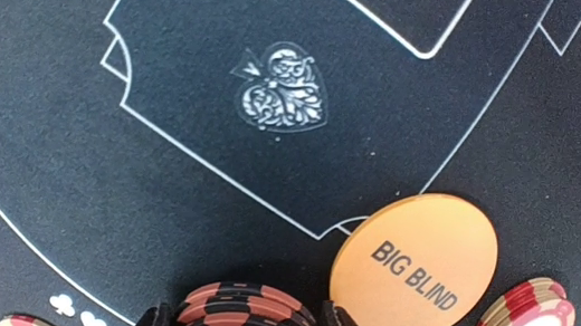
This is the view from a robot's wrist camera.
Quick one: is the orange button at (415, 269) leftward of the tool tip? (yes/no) no
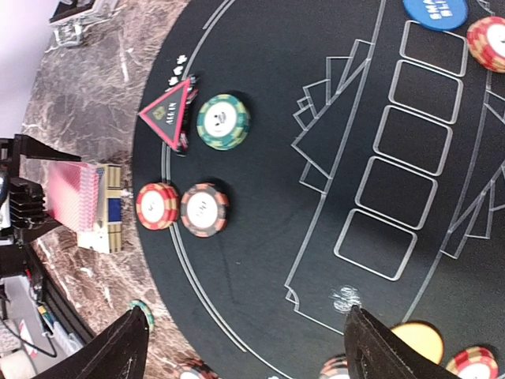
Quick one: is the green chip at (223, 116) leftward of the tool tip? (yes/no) yes
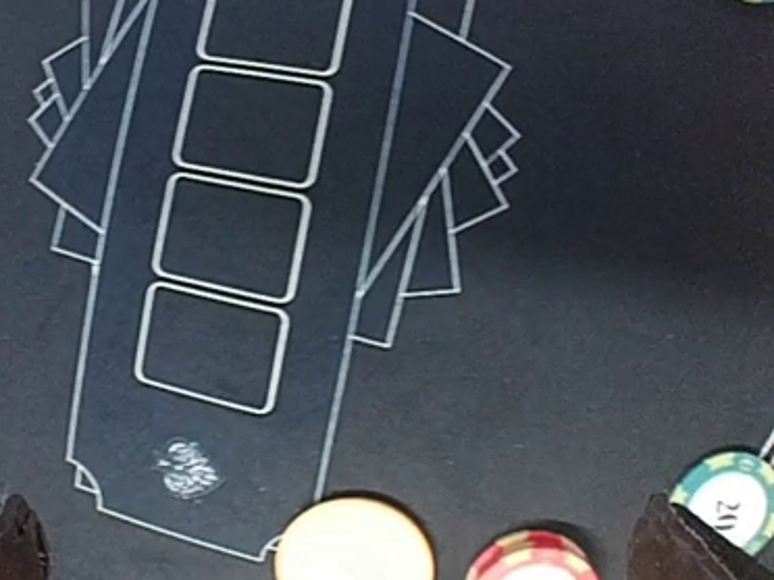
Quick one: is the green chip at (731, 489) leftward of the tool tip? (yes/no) no
